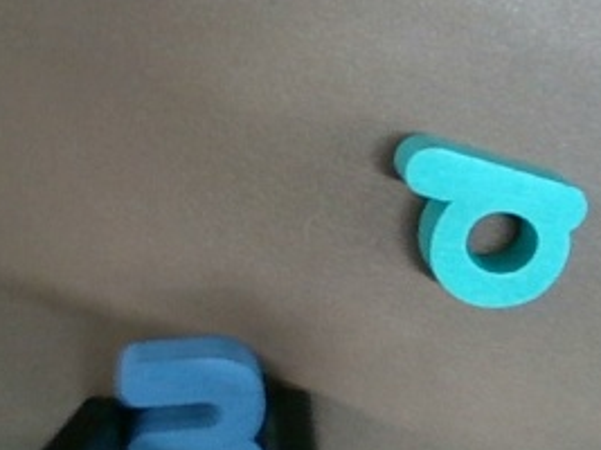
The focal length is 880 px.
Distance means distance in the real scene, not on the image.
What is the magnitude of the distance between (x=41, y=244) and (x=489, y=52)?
0.079 metres

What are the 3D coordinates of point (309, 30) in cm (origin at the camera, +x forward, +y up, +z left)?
(13.4, 3.0, -0.1)

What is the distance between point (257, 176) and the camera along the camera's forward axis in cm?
14.2

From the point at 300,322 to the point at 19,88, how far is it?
0.062 m

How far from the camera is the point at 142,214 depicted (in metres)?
0.142

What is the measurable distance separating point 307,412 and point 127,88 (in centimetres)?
6.4

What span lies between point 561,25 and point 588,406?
7.2cm

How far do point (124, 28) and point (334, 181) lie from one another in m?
0.042

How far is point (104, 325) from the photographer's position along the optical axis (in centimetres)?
14.9

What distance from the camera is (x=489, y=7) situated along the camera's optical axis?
13.6 cm

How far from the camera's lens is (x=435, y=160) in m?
0.140

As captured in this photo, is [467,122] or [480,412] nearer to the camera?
[467,122]

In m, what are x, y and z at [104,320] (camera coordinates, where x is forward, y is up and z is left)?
(0.149, -0.016, 0.033)

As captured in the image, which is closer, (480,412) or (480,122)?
(480,122)

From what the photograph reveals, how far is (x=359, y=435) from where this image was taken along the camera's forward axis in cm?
16.5

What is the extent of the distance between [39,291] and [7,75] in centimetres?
3.7

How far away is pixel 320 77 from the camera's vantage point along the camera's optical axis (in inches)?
5.39

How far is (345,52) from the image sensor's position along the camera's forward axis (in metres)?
0.136

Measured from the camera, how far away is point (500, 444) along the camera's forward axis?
0.170 m

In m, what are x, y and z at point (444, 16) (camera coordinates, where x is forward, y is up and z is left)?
(0.136, 0.033, -0.023)
